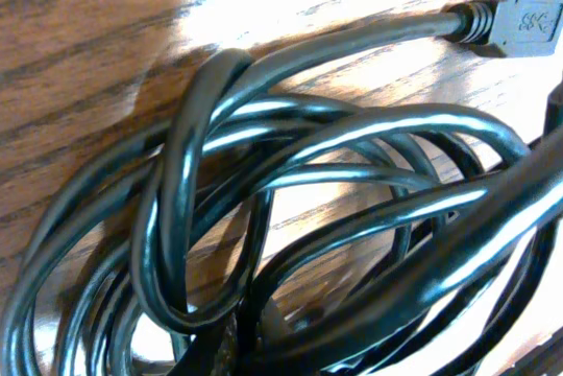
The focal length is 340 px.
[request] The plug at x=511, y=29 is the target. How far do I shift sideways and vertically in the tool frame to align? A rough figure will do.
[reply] right by 6cm / up by 7cm
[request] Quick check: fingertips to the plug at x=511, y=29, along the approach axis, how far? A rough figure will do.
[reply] 2cm
